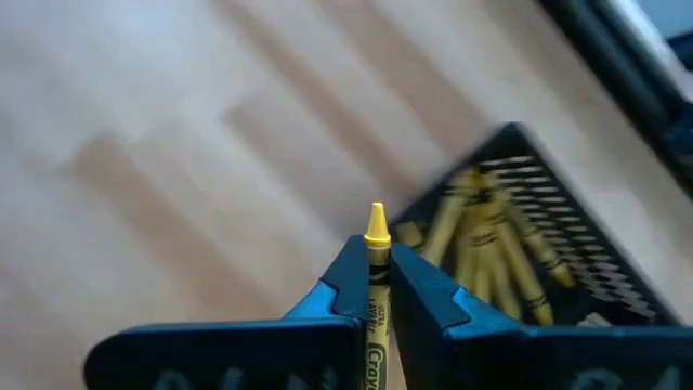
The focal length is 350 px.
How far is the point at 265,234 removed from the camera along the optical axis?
22.2 cm

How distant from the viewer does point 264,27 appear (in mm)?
206

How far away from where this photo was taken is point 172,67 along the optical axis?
207mm

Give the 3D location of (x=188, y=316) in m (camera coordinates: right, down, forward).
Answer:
(-0.107, 0.079, 0.228)

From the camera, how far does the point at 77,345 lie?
0.228m

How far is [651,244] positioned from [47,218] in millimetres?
386

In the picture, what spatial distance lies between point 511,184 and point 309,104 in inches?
5.02

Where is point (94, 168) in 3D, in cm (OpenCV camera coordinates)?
(-15.8, -1.6, 21.4)

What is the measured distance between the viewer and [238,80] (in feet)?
0.687

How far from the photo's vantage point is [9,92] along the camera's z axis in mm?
207

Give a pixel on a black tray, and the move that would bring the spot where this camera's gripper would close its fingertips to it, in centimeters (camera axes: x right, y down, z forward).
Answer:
(543, 234), offset (10.5, 0.5, 10.4)

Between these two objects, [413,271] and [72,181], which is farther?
[72,181]

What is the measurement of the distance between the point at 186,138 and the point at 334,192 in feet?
0.313

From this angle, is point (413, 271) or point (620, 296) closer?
point (413, 271)

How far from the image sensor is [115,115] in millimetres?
210

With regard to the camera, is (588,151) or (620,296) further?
(588,151)

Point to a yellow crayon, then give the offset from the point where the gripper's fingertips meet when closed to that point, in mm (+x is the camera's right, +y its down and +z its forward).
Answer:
(377, 255), offset (-4, -2, -13)

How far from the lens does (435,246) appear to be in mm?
208

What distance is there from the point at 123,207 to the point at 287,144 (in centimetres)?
11.0
